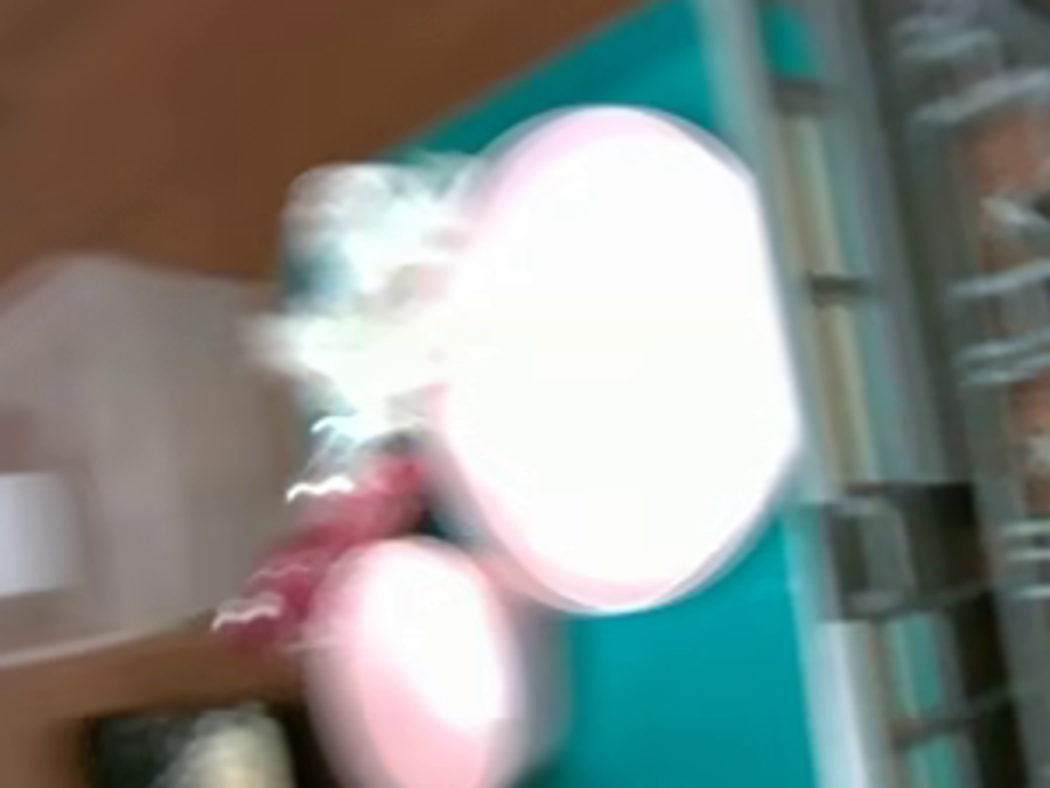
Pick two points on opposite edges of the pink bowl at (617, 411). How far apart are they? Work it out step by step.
Real span: about 17.9 cm
Edges: (614, 110), (614, 611)
Span in pixels = 611 - 110 = 501 px
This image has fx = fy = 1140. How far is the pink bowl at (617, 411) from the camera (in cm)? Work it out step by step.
Depth = focal length * real span / span in pixels = 1140 * 17.9 / 501 = 40.7 cm
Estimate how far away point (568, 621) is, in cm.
46.8
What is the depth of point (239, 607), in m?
0.542
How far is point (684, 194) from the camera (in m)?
0.396
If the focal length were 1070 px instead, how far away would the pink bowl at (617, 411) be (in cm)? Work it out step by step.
Depth = focal length * real span / span in pixels = 1070 * 17.9 / 501 = 38.2 cm
